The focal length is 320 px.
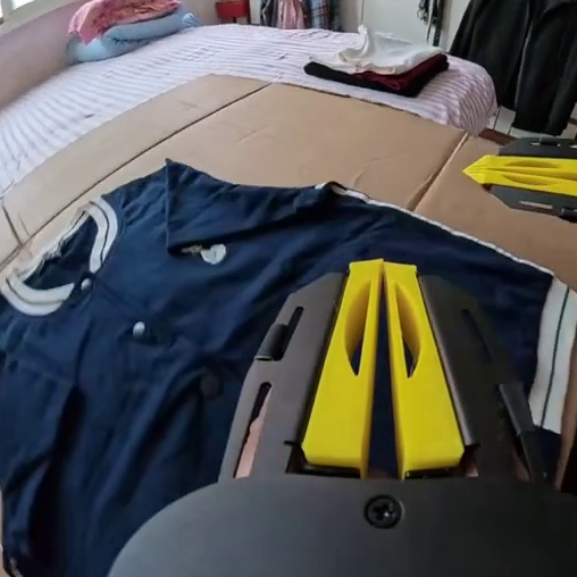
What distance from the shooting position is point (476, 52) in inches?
57.37

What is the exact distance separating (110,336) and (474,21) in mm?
2396

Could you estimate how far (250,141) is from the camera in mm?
682

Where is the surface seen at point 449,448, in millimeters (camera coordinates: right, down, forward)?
(33, 36, 59)

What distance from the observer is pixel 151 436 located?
0.316 m

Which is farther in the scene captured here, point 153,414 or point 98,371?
point 98,371

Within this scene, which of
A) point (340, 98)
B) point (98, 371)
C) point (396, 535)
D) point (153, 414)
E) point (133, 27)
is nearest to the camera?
point (396, 535)

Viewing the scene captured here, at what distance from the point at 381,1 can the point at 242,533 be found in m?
2.857

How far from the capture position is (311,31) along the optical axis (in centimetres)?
146.4

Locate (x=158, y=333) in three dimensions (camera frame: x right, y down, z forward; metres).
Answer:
(-0.162, 0.055, 0.387)

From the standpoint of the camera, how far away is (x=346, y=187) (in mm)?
516

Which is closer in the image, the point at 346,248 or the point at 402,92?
the point at 346,248

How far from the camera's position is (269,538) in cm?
4.7

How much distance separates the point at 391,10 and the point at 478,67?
1318mm

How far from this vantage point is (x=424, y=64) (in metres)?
0.850

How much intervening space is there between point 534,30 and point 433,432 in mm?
2312

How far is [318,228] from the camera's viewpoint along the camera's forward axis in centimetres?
47.0

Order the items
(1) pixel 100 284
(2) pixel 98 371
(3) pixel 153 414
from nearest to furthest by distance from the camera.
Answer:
1. (3) pixel 153 414
2. (2) pixel 98 371
3. (1) pixel 100 284

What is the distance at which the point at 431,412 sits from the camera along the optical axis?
67 mm

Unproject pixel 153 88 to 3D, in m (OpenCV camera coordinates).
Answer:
(-0.594, -0.774, 1.111)

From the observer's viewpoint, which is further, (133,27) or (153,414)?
(133,27)

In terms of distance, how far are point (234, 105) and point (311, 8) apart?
2012mm

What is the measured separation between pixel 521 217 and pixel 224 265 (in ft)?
1.662
